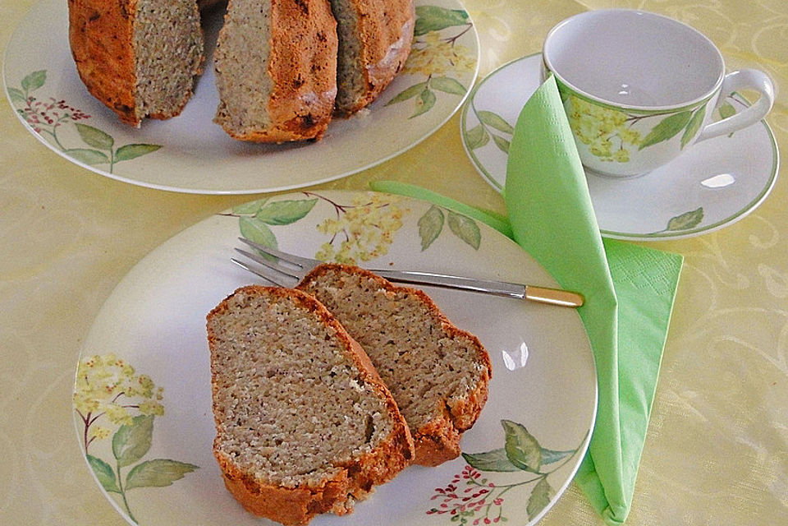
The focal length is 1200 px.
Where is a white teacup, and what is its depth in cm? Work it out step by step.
Pixel: (643, 88)
Edges: (542, 66), (767, 113)
Size in the image = sqrt((767 - 542)^2 + (113 - 66)^2) = 230 px
Real size: about 10.5 cm
Depth = focal length * real size / size in the image = 1200 * 10.5 / 230 = 54.8 cm
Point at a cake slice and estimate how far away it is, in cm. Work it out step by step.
Pixel: (410, 354)
Edges: (333, 264), (469, 426)
Size in the image = sqrt((469 - 333)^2 + (426 - 264)^2) = 212 px
Real size: about 8.2 cm
Depth = focal length * real size / size in the image = 1200 * 8.2 / 212 = 46.4 cm
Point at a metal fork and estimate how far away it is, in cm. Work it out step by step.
Pixel: (304, 265)
Edges: (231, 260), (583, 299)
Size in the image = sqrt((583 - 231)^2 + (299 - 260)^2) = 354 px
Real size: about 14.4 cm
Depth = focal length * real size / size in the image = 1200 * 14.4 / 354 = 48.8 cm
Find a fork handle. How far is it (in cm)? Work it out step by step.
Pixel: (487, 288)
Edges: (373, 271), (582, 301)
Size in the image = sqrt((582 - 373)^2 + (301 - 271)^2) = 211 px
Real size: about 8.4 cm
Depth = focal length * real size / size in the image = 1200 * 8.4 / 211 = 47.8 cm
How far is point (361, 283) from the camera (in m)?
0.482
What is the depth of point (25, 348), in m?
0.495
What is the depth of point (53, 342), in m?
0.497
